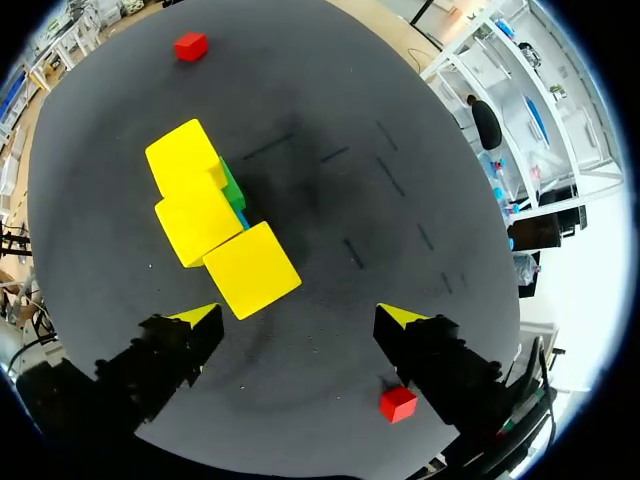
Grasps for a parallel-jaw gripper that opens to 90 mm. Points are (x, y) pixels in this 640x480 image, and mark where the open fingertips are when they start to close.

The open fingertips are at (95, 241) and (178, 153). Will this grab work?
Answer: No

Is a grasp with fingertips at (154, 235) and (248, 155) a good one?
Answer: Yes

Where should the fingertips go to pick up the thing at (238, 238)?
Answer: [[174, 255], [251, 200]]

